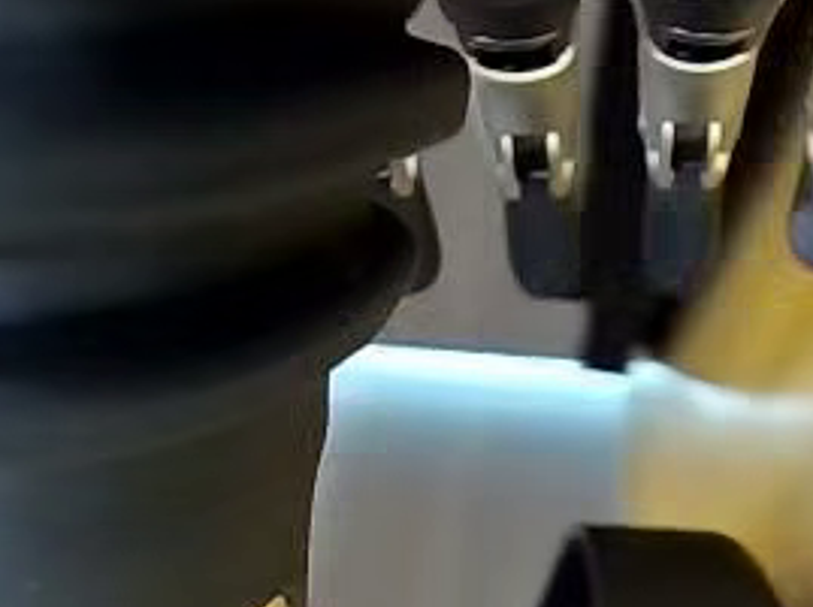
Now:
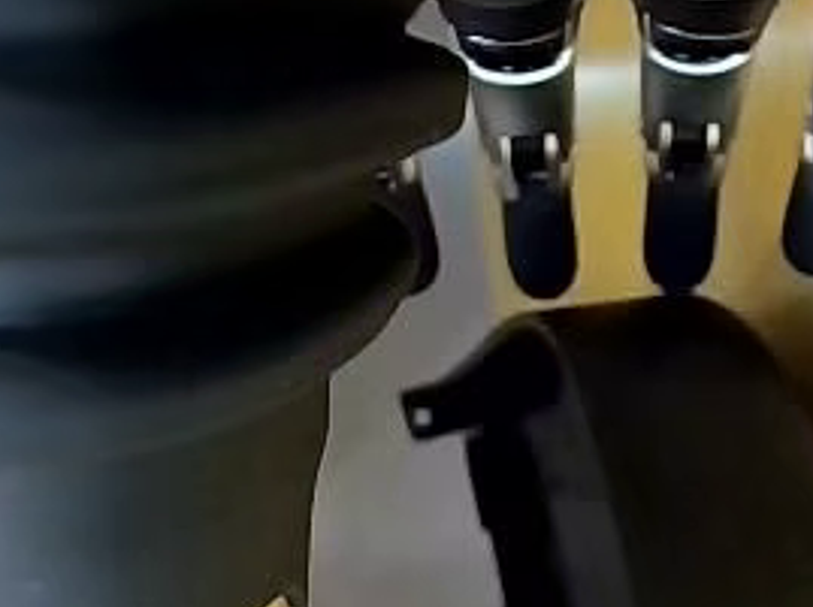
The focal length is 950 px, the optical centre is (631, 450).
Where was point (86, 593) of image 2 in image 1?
on the gripper
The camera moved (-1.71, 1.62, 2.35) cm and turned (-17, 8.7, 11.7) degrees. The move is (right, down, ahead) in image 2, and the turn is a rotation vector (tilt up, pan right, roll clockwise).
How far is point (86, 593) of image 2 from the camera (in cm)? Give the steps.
Same point in image 1: it moves with the camera, so can't triangulate
Depth: about 6.5 cm
